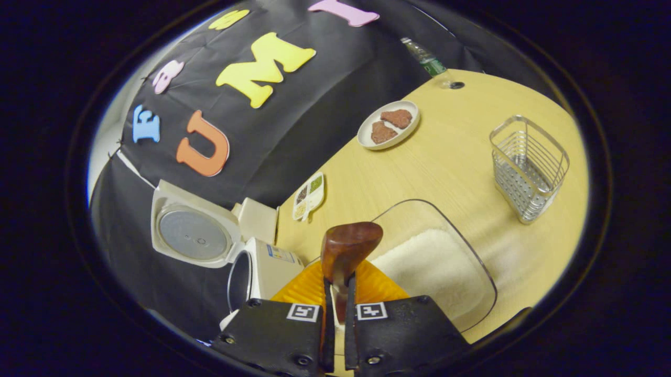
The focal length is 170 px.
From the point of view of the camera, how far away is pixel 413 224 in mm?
257

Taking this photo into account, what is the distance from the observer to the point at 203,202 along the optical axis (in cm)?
25.4

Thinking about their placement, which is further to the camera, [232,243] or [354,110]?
[354,110]

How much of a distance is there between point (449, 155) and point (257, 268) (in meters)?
0.410

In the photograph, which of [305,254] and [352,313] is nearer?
[352,313]

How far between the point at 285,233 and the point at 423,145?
0.531 meters

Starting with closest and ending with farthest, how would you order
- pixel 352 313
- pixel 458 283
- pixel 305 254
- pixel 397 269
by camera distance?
pixel 352 313
pixel 458 283
pixel 397 269
pixel 305 254

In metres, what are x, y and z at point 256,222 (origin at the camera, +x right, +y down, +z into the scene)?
(-0.299, 0.129, 0.568)

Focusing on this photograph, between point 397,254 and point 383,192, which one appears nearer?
point 397,254

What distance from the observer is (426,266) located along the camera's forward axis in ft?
0.636

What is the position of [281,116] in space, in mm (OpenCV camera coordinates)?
(-216, -333, 574)

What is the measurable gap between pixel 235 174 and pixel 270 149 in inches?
8.76

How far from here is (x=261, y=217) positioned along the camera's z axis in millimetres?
607

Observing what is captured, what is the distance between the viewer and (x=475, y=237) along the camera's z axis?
6.41 inches

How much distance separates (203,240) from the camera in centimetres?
29.3

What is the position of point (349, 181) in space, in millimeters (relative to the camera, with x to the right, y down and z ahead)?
(36, -32, 463)

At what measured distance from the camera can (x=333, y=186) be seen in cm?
50.9

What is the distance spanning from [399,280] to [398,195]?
181 mm

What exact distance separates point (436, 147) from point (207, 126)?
0.837m

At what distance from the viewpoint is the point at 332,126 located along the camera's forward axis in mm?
612

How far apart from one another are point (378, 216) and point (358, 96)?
0.512 meters

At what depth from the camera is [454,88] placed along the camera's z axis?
30.9cm

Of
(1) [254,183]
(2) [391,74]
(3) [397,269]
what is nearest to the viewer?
(3) [397,269]
